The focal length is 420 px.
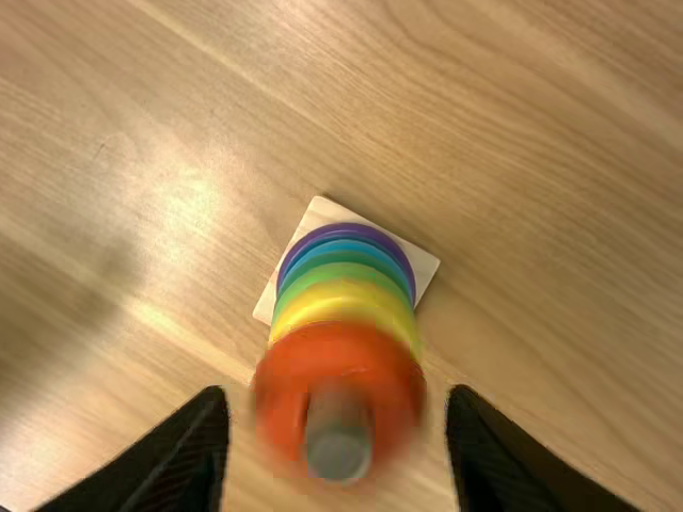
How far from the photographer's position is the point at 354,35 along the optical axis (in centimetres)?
24.5

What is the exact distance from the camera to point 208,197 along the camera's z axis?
0.851 ft

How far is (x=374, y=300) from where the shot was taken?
13.9cm

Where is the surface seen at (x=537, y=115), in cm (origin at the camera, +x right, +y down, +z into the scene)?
(12.2, -8.6, 24.9)

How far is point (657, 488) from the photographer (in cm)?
27.9

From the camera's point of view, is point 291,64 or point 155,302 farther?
point 155,302

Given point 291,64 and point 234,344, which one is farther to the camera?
point 234,344

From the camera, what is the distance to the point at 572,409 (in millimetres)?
273

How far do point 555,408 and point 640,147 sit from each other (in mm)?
174

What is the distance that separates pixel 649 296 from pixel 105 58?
0.371 m

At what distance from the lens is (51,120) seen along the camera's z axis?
0.836 feet

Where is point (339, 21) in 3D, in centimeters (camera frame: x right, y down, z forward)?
(0.3, -14.0, 24.4)

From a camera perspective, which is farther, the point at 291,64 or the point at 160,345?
the point at 160,345

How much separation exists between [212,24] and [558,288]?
269 millimetres

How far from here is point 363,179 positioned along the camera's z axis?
0.840ft

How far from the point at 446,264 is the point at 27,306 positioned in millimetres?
276

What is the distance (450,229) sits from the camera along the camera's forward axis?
0.259 m
